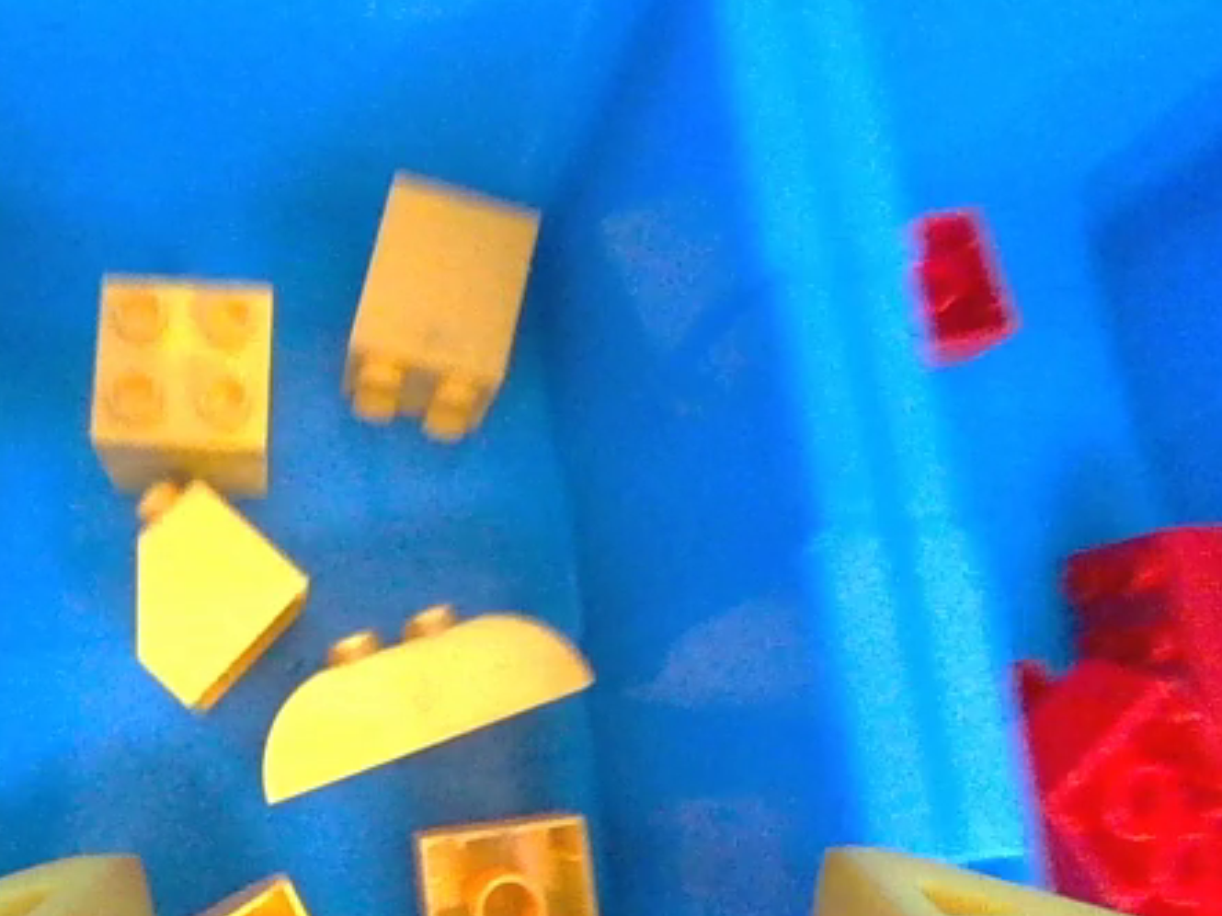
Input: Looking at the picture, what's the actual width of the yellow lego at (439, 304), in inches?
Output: 1.3 inches
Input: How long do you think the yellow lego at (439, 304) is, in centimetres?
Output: 4.8 centimetres
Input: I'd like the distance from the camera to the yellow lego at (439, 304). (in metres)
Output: 0.220 metres
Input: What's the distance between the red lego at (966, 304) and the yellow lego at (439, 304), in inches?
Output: 5.0 inches
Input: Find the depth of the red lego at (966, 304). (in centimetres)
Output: 25.2 centimetres
